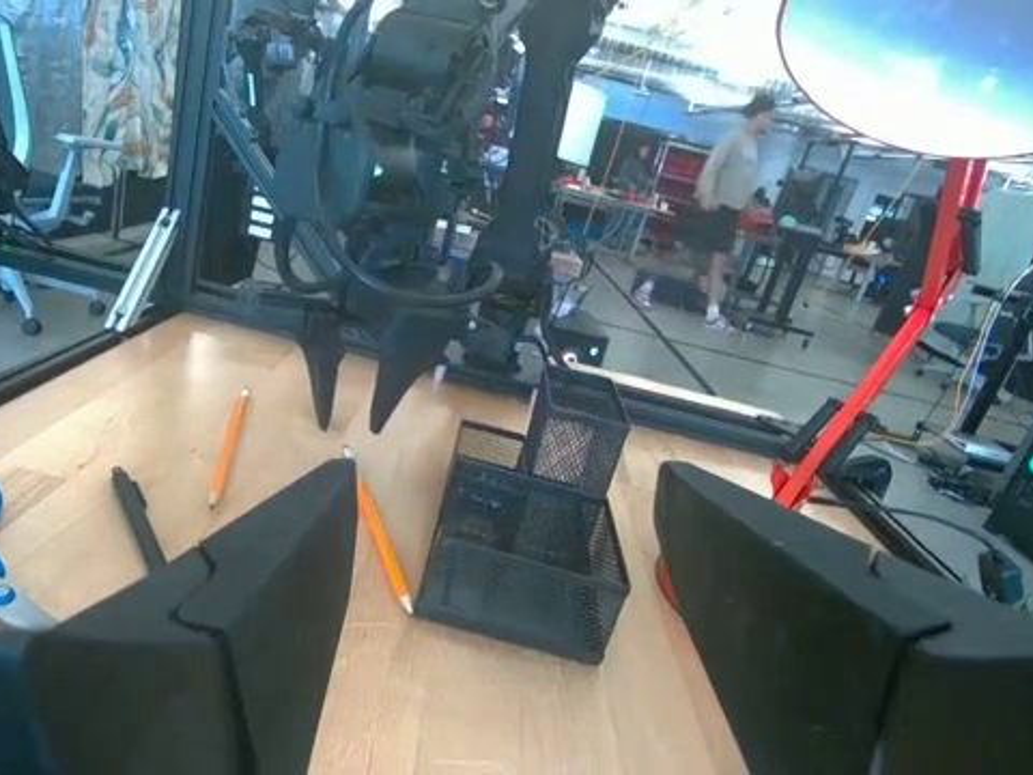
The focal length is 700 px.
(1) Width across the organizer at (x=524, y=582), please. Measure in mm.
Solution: roughly 125 millimetres
